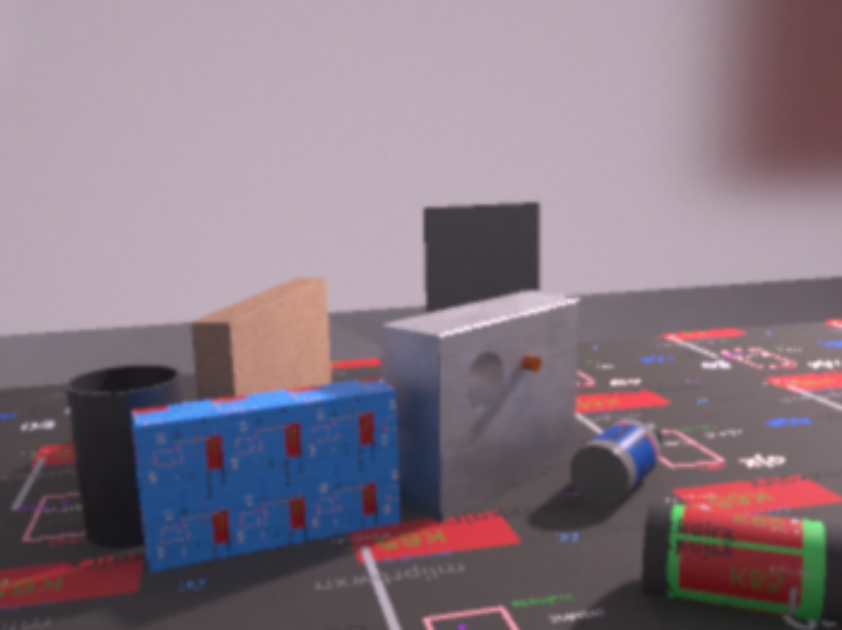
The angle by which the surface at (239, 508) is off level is 90°.
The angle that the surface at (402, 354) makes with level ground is 90°.
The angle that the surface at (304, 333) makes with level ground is 90°.
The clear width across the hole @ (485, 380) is 4.7 cm.
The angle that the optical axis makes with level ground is 11°.
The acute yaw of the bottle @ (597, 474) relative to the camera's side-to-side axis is 56°.
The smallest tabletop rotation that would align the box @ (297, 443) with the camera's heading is 67°.
